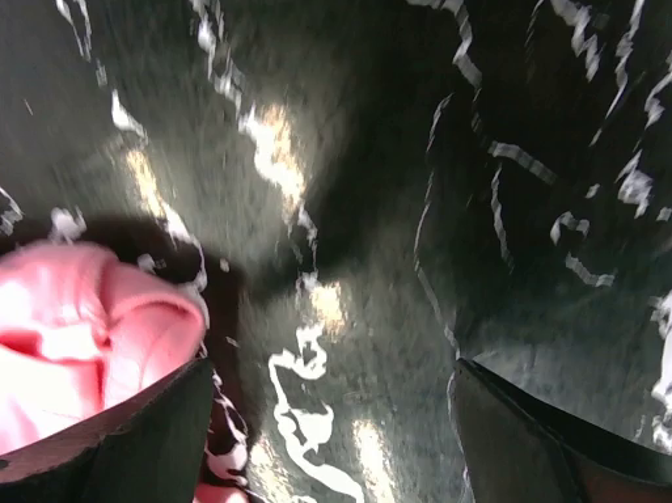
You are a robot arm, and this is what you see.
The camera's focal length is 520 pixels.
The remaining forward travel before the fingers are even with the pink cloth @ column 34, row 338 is 2 cm.
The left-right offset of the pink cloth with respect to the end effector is 10 cm left.
